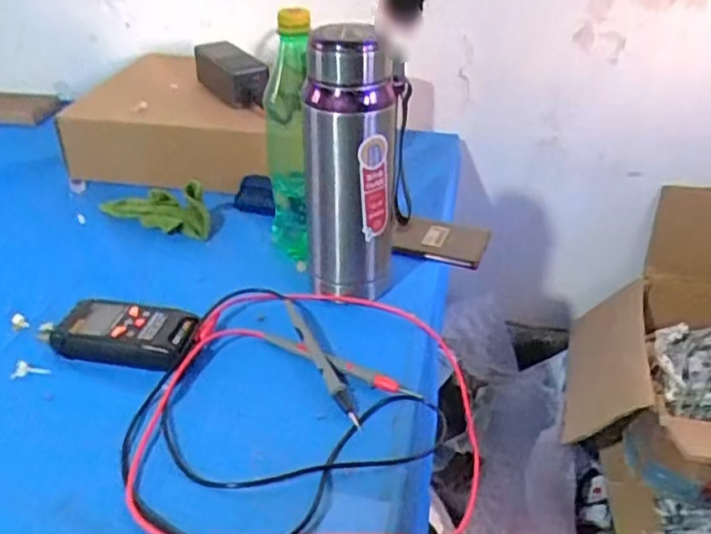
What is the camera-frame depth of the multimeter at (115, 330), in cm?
56.7
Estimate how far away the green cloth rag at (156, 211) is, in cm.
73.7
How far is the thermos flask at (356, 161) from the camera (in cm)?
58.9
